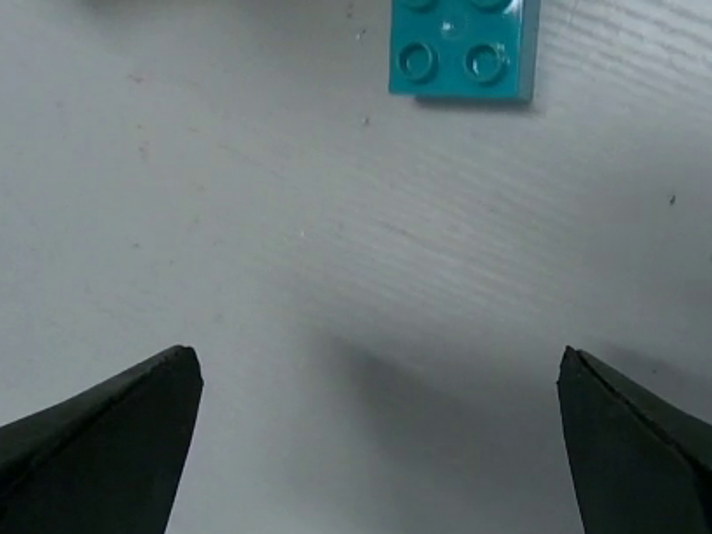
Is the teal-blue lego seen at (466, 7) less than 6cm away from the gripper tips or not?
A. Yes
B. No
B
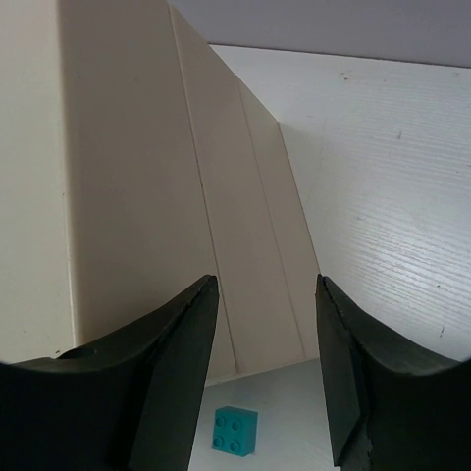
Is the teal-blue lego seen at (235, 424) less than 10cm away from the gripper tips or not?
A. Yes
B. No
B
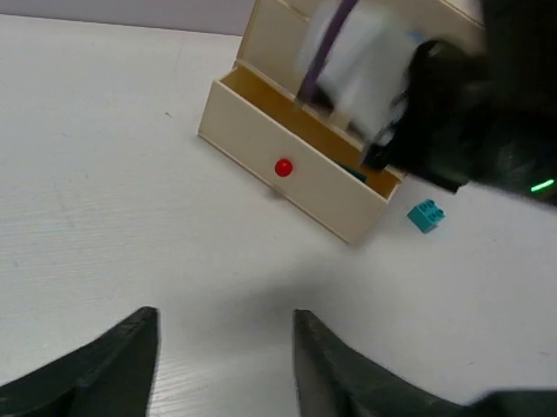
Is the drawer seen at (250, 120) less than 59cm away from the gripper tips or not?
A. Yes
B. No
A
